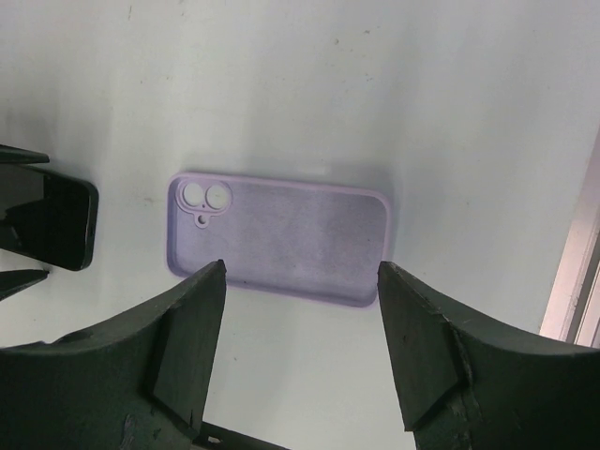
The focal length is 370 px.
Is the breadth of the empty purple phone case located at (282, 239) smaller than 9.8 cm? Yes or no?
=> Yes.
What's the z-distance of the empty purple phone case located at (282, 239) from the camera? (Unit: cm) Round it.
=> 24 cm or so.
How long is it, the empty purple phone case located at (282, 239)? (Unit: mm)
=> I'd put the empty purple phone case located at (282, 239) at 152 mm.
